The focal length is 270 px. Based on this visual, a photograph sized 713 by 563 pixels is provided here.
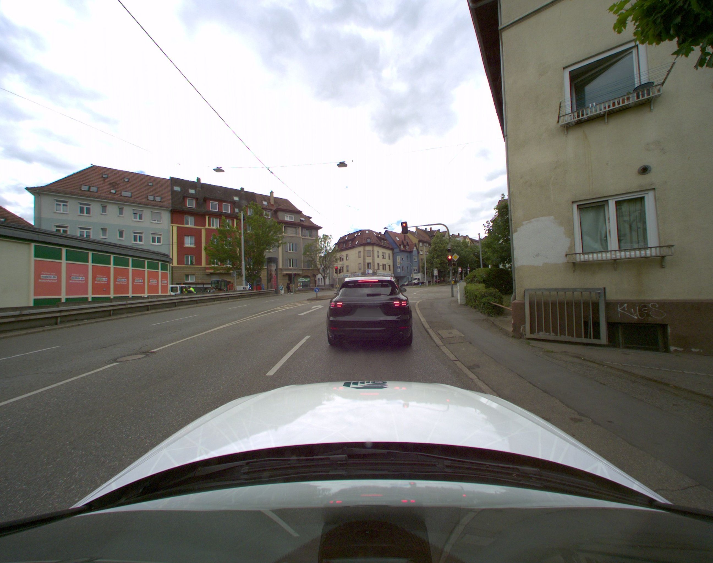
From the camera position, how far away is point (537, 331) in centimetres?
597

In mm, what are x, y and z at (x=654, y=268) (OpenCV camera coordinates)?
(5544, -211, 5040)

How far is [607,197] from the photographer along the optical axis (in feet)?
18.0

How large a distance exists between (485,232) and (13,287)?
72.0 feet

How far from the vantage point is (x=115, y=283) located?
14625 millimetres

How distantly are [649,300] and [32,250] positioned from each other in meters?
19.9

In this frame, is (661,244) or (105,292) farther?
(105,292)

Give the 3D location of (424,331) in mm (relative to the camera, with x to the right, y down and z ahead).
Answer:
(1809, 1462, 7720)

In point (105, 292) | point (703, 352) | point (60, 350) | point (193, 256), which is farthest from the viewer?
point (193, 256)

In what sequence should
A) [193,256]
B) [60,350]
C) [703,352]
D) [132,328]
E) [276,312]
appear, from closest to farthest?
[703,352]
[60,350]
[132,328]
[276,312]
[193,256]

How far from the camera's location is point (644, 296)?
513 cm

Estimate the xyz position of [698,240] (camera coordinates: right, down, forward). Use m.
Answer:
(5.99, -0.68, 4.75)

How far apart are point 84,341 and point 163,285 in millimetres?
12759

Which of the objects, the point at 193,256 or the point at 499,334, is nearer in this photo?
the point at 499,334

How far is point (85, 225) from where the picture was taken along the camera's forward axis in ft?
121

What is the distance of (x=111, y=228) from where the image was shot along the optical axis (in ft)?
127

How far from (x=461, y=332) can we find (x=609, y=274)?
126 inches

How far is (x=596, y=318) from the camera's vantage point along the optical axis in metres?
5.42

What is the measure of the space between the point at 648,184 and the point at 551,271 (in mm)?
2221

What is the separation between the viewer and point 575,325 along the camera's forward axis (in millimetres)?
5618

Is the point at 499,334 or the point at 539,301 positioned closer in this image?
the point at 539,301

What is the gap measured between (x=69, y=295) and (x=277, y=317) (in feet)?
33.0

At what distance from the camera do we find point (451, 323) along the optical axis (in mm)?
8163
